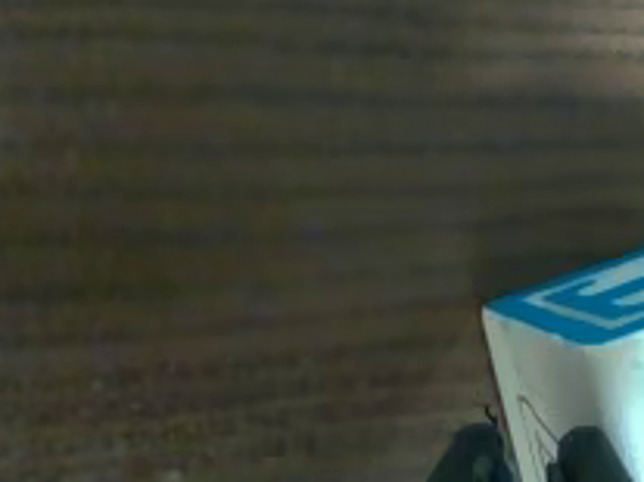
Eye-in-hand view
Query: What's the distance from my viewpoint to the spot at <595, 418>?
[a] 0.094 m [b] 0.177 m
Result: a
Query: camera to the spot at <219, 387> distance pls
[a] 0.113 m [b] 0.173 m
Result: a
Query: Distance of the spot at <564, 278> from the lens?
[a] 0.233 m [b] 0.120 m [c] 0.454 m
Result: b
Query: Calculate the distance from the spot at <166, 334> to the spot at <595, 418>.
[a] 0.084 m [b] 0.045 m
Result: b
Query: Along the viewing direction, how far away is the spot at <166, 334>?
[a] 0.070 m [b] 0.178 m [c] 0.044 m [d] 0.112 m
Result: d
